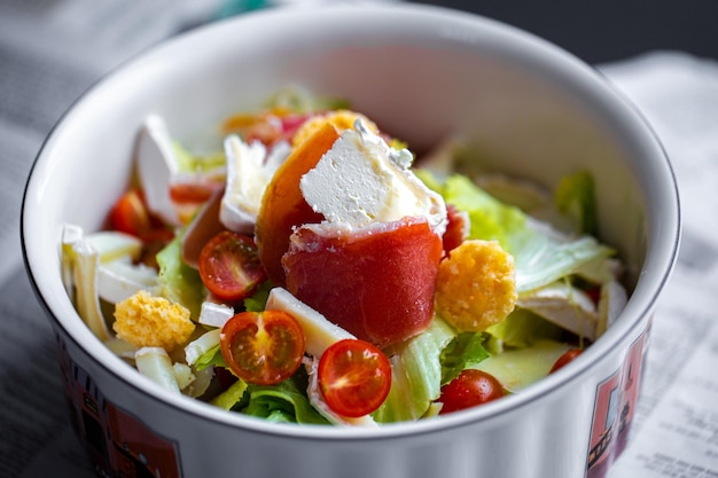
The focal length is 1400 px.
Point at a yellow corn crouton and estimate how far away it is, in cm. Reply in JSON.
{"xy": [476, 285], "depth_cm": 43.9}
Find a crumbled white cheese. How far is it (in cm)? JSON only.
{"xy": [369, 183], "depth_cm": 43.0}
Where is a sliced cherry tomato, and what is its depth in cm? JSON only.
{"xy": [263, 346], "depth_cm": 42.3}
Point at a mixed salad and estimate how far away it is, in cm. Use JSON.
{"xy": [337, 272], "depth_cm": 43.2}
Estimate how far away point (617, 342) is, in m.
0.41
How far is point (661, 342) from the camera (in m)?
0.54
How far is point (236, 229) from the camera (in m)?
0.47
